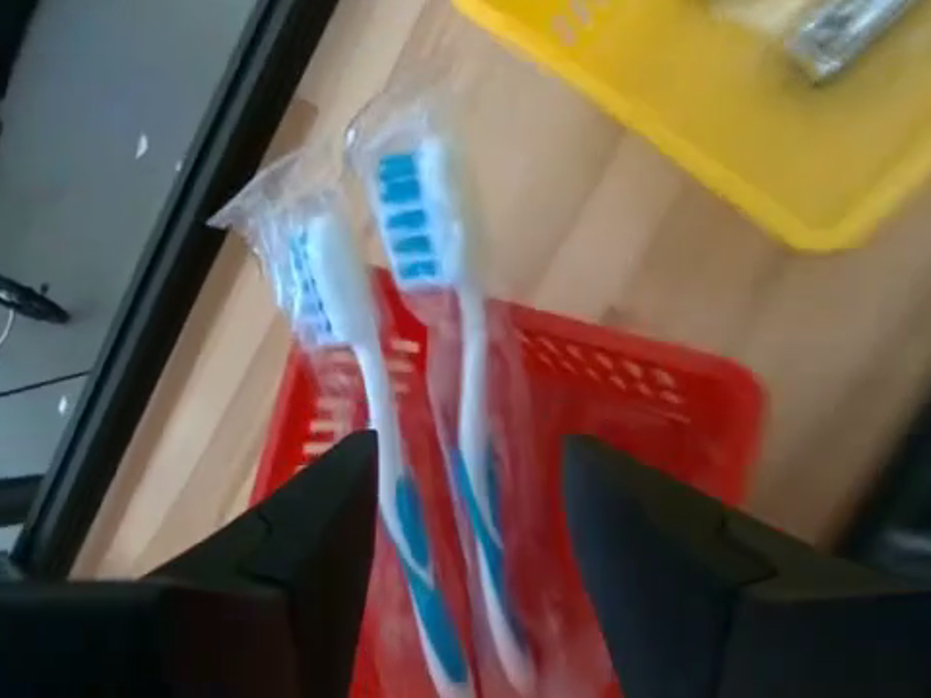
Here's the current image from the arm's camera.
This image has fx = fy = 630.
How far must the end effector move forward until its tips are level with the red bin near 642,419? 1.4 inches
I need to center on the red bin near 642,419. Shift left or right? right
